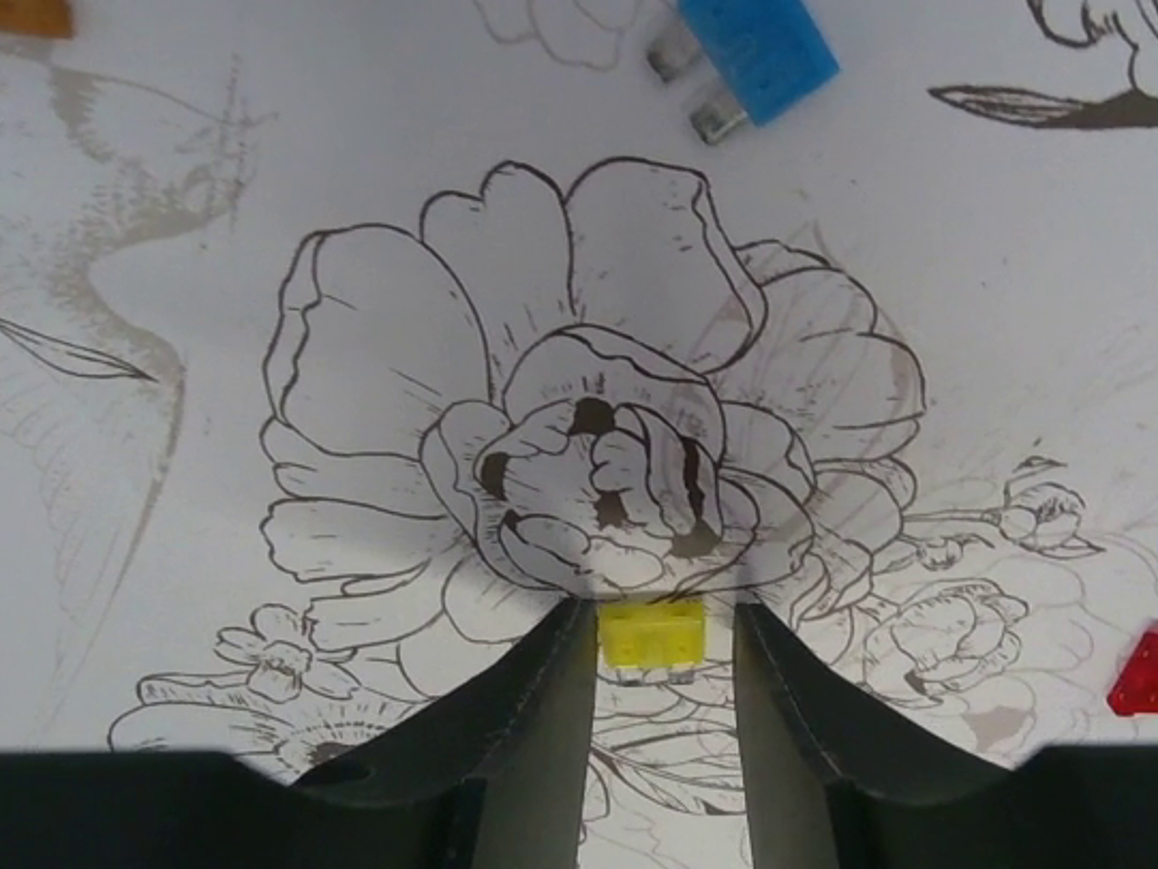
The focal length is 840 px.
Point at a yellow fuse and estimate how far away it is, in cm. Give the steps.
Location: (647, 636)
Opposite edges: (651, 602), (655, 668)
Apparent size = sqrt((655 - 651)**2 + (668 - 602)**2) = 66 px
Real size ~ 1.3 cm
Depth = focal length * real size / apparent size = 840 * 1.3 / 66 = 16.5 cm
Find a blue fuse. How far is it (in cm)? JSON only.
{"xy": [769, 54], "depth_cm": 10.4}
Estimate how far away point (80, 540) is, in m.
0.142
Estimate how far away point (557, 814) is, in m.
0.101
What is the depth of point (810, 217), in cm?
11.7
